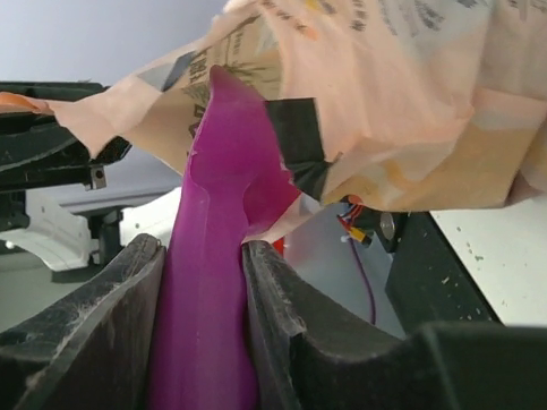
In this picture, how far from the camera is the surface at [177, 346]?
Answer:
roughly 9.9 cm
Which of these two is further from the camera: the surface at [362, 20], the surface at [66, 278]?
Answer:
the surface at [66, 278]
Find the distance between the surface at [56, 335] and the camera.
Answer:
roughly 7.0 cm
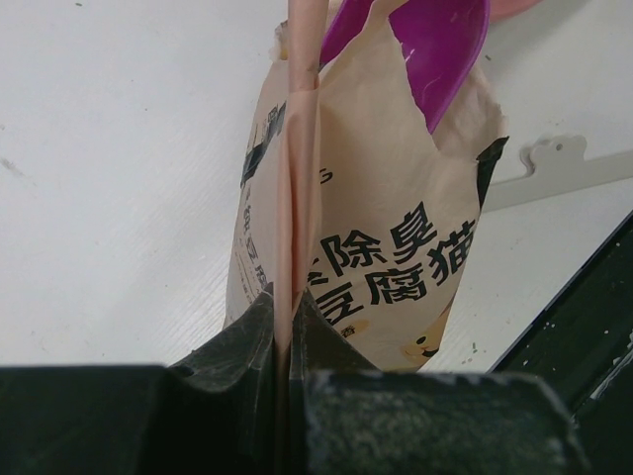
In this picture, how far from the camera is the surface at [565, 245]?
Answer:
roughly 35.7 cm
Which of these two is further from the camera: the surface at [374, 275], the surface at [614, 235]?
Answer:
the surface at [614, 235]
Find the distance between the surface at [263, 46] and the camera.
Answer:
roughly 38.3 cm
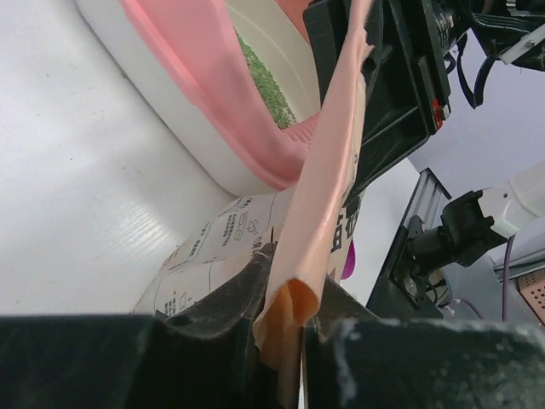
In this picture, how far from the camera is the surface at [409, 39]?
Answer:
roughly 20.8 cm
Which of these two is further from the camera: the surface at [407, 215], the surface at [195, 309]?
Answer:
the surface at [407, 215]
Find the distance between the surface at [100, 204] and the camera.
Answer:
roughly 32.1 cm
